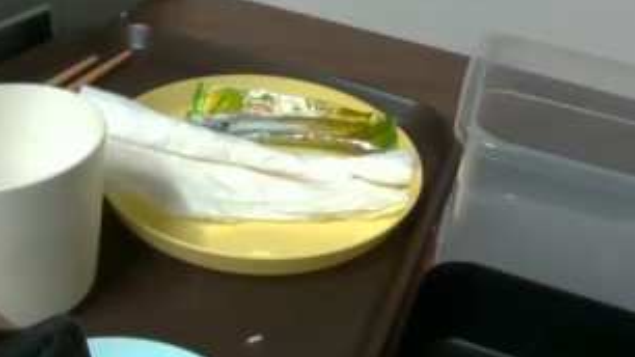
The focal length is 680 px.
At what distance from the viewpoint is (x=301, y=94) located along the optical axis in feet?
1.506

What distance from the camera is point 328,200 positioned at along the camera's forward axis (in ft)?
1.265

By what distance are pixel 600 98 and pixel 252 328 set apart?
230 millimetres

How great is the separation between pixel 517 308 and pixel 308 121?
0.601ft

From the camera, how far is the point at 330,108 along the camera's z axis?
43.5 centimetres

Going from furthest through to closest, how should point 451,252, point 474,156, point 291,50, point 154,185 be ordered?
1. point 291,50
2. point 154,185
3. point 451,252
4. point 474,156

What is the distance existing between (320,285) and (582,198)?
136 millimetres

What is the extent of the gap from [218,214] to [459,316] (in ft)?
0.453

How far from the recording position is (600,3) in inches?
20.99

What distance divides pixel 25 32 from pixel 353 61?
0.796 feet

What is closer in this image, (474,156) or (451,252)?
(474,156)

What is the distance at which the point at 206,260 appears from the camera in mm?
341

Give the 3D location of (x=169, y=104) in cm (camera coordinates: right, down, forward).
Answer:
(-9.1, -4.7, 44.0)

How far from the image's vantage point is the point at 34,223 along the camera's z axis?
10.61 inches

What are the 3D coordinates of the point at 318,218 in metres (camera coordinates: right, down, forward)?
(0.002, 0.022, 0.380)

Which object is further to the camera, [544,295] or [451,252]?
[451,252]

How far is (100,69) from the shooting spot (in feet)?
1.608

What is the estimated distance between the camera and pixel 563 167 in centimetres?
26.7

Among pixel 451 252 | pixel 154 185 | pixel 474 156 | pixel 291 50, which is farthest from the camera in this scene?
pixel 291 50

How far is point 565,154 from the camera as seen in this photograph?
39.6 cm

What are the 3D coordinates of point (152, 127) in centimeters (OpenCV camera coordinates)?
(-8.8, -2.8, 38.2)

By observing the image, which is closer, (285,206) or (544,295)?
(544,295)

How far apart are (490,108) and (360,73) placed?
179mm
